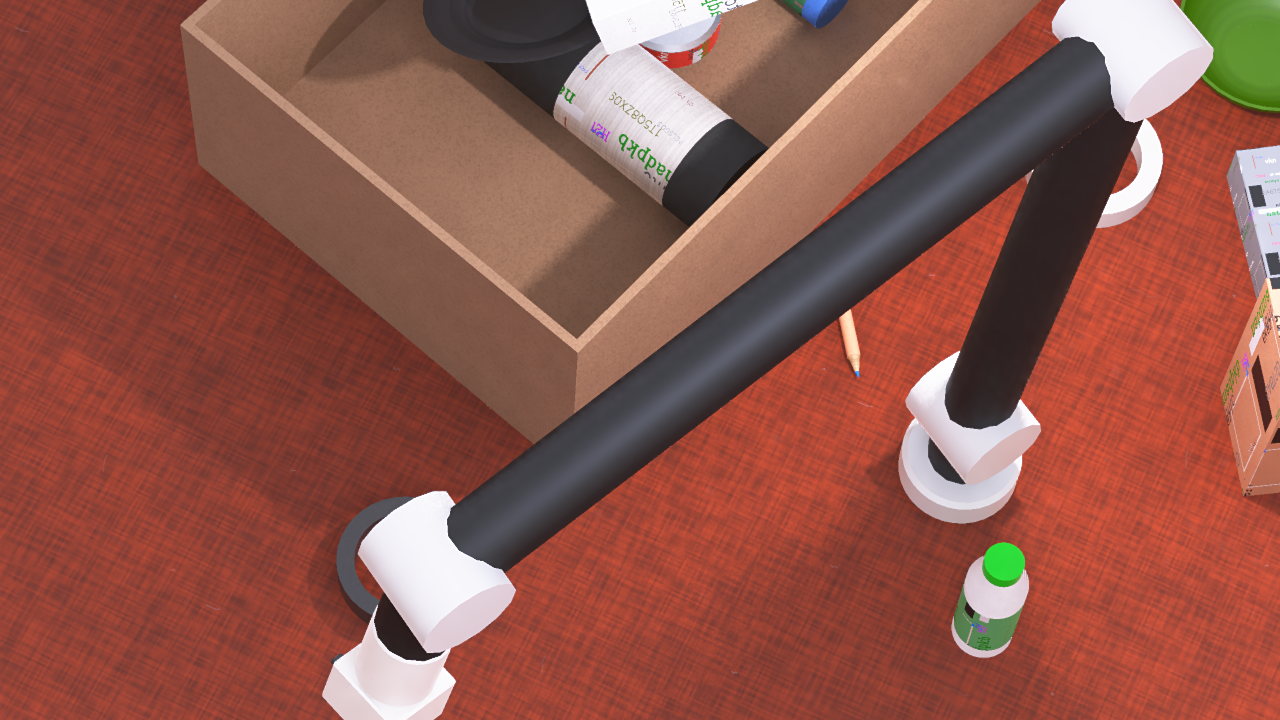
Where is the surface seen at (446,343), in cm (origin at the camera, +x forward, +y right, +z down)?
(296.5, -14.9, -1.3)

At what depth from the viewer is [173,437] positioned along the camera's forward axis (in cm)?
297.8

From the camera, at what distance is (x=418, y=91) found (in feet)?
10.214

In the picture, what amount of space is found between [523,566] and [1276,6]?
31.28 inches

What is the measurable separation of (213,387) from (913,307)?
55.4 centimetres

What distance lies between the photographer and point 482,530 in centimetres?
244.0

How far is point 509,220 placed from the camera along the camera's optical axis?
3.067 m

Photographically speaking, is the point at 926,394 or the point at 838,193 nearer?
the point at 926,394

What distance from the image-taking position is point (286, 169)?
2.942m

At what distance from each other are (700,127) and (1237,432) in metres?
0.480

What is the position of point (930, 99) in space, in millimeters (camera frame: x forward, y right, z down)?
(3103, 234, -210)

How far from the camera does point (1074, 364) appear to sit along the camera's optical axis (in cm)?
303.6

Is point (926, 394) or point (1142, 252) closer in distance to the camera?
point (926, 394)

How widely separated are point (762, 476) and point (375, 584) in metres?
0.311

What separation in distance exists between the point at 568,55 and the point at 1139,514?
573 millimetres

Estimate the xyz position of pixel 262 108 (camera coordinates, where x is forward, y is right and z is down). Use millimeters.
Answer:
(2884, -282, -188)

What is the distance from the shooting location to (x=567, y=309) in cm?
303.5

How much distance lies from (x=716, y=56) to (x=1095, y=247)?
1.132 feet

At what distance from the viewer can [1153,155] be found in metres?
3.092

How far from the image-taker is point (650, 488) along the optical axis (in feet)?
9.763
